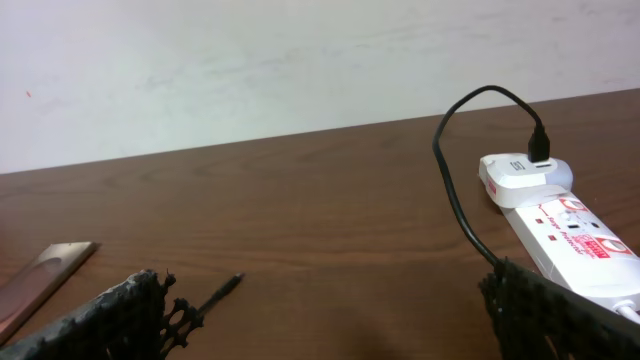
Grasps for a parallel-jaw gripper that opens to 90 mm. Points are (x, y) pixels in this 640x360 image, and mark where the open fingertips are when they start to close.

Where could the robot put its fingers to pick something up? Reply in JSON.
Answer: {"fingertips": [[457, 240], [482, 235]]}

